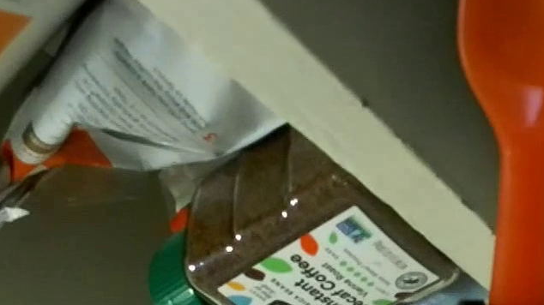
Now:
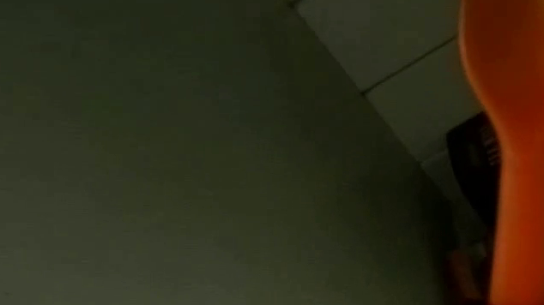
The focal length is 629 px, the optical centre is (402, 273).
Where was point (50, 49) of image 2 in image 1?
out of view
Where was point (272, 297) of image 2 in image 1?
[392, 32]
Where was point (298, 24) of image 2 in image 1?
out of view
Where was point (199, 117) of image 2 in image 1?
out of view
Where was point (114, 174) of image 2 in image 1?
out of view
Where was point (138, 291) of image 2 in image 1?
out of view
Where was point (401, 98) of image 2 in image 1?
out of view
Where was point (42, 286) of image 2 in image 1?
out of view
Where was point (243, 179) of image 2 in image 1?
out of view
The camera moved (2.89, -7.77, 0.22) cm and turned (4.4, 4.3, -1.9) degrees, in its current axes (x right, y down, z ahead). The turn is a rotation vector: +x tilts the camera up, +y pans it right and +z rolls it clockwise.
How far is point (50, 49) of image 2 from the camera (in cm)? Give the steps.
Same point in image 1: out of view, so can't triangulate
Depth by eye: about 18.2 cm
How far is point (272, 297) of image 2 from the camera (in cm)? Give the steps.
Same point in image 1: (392, 32)
Lens distortion: small
Without the rotation = (392, 32) rotated by (-4.4, -4.3, 1.9) degrees = (353, 84)
Disparity in y = 84 - 297 = -213 px
Pixels from centre = 84 - 273 = -189 px
Depth = (focal length * move down - pixels from centre * move ahead) / disparity = (629 * (-7.77) - (-189) * 0.22) / (-213) = (-4887.33 - (-41.58)) / (-213) = -4845.75 / (-213) = 22.8 cm
